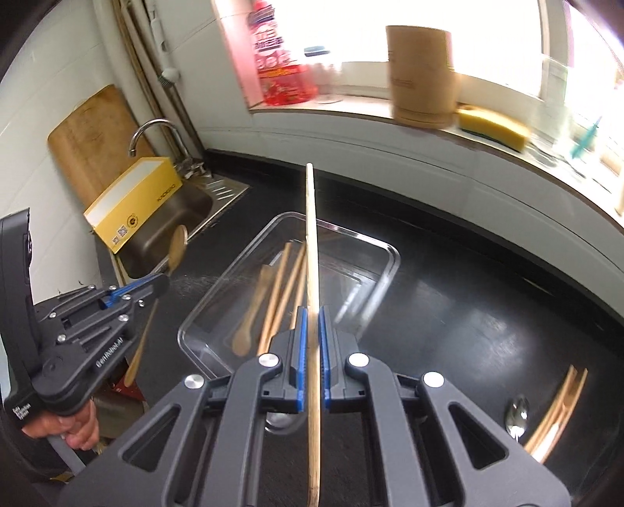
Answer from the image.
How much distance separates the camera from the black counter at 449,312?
The camera is 278 mm from the black counter at 449,312.
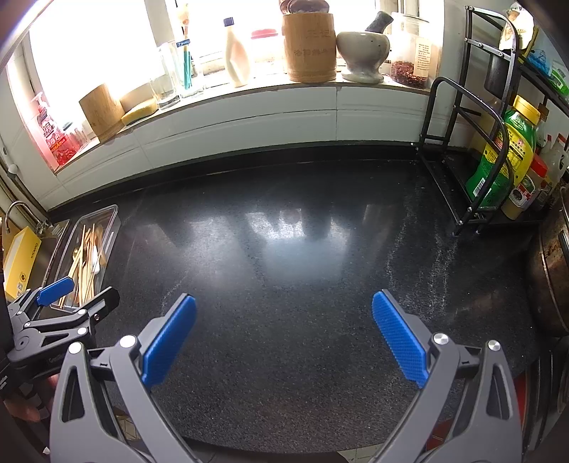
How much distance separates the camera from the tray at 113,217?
The camera is 375 mm from the tray at 113,217.
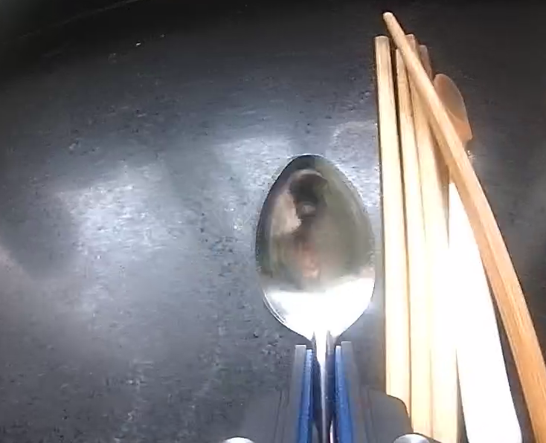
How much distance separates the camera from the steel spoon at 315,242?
The camera is 135 mm from the steel spoon at 315,242.
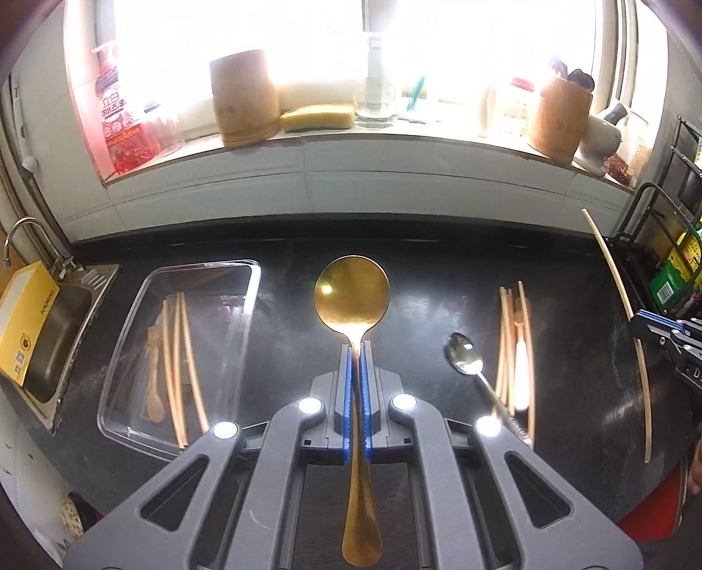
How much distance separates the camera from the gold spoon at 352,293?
The camera is 138 mm from the gold spoon at 352,293.
